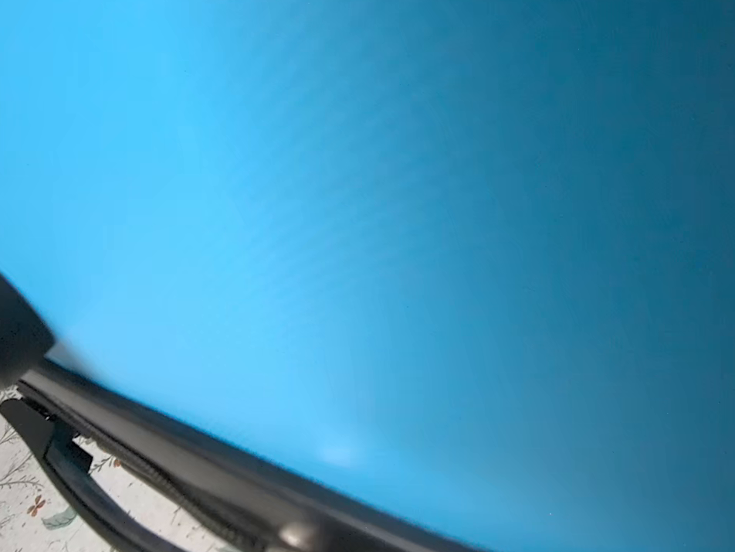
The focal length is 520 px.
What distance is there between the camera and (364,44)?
0.040 m

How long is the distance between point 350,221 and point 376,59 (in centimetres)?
1.2

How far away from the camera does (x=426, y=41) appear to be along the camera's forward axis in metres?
0.040

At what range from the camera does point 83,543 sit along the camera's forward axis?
0.232m

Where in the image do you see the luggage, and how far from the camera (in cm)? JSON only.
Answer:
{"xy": [442, 175], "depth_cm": 4.3}

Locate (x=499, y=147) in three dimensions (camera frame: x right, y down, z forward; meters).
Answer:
(0.009, -0.009, 0.042)

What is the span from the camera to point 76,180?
0.170 feet

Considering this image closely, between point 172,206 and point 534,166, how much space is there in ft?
0.105

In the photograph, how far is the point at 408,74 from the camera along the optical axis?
4.1 centimetres

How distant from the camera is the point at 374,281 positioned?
47 millimetres

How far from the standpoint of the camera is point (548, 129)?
42mm

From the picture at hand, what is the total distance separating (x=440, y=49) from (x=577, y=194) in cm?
1.4

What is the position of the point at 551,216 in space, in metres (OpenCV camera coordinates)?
(0.013, -0.004, 0.043)

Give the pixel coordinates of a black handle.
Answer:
(106, 509)

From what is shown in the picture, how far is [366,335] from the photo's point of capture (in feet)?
0.163

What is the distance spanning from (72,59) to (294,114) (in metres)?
0.023
